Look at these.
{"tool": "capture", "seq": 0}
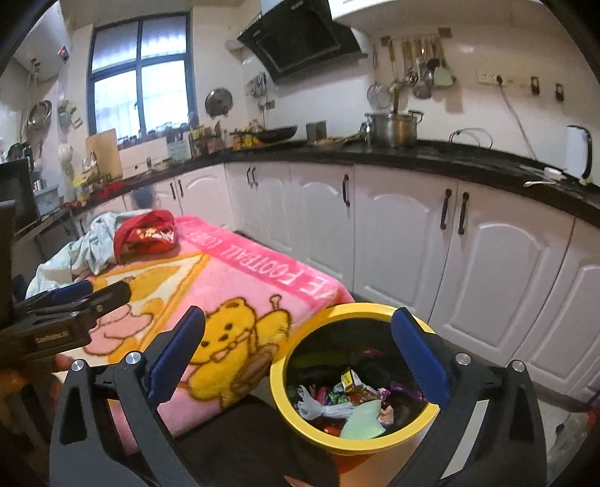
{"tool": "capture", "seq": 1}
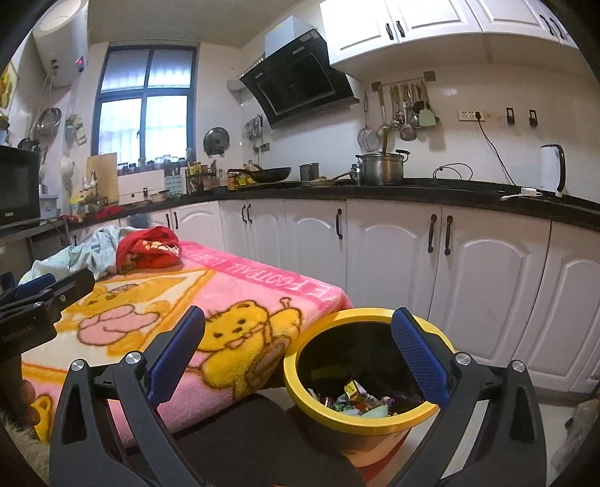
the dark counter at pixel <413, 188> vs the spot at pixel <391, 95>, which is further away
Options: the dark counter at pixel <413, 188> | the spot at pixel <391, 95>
the spot at pixel <391, 95>
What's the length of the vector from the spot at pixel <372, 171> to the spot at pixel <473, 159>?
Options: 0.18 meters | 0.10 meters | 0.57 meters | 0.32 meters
0.57 meters
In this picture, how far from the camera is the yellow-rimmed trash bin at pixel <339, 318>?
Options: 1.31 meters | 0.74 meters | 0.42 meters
0.42 meters
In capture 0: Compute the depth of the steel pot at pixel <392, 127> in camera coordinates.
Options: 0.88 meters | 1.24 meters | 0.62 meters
0.88 meters
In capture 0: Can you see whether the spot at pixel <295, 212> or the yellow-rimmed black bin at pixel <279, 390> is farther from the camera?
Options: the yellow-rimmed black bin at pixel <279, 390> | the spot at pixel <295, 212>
the spot at pixel <295, 212>
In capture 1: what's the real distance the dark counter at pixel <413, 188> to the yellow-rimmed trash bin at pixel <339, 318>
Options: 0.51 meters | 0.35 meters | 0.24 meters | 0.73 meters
0.51 meters
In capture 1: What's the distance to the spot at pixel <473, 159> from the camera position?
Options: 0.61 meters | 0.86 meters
0.86 meters
